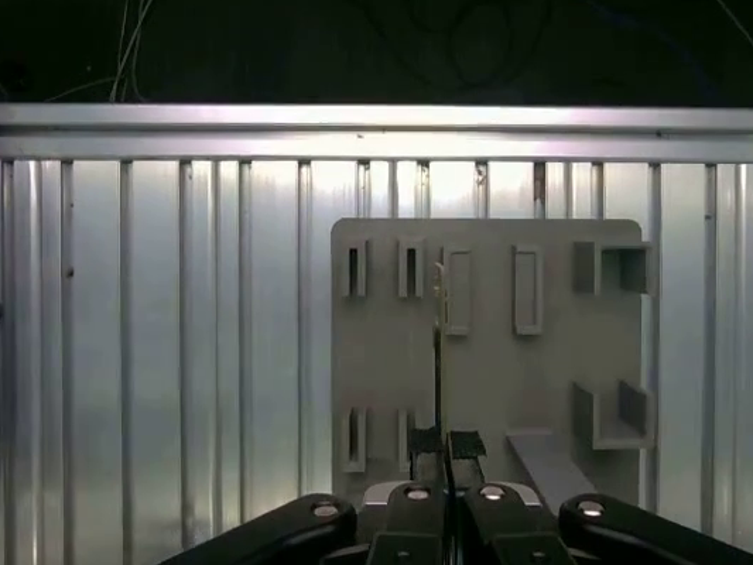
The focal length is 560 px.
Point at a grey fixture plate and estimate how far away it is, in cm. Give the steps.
Location: (543, 343)
Edges: (332, 360), (639, 360)
Size in pixels = 639 - 332 = 307 px
Physical size ≈ 20.5 cm
Depth = focal length * physical size / size in pixels = 560 * 20.5 / 307 = 37.4 cm
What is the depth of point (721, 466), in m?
0.39
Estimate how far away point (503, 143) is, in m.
0.38
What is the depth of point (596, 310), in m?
0.37
